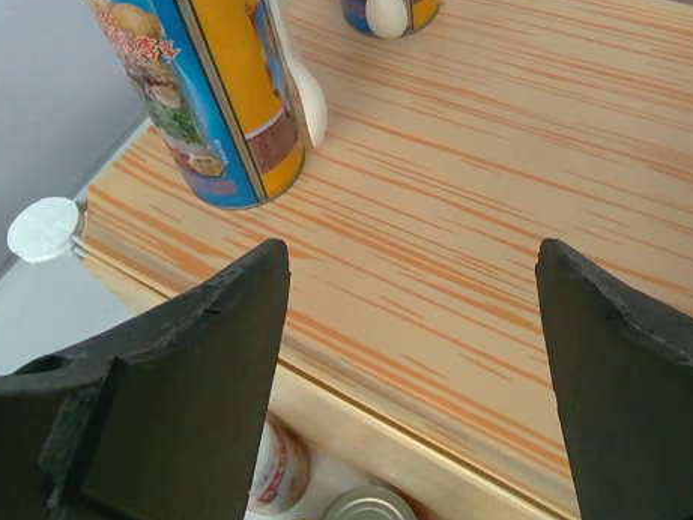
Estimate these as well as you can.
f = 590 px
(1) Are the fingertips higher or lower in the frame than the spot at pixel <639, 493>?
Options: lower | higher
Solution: higher
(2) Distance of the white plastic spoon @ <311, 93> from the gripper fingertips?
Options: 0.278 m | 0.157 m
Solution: 0.157 m
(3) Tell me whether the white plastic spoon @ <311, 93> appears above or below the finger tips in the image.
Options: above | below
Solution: above
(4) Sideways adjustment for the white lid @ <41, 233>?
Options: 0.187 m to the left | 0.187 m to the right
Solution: 0.187 m to the left
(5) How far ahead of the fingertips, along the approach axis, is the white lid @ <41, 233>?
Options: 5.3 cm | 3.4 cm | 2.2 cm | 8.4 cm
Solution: 8.4 cm
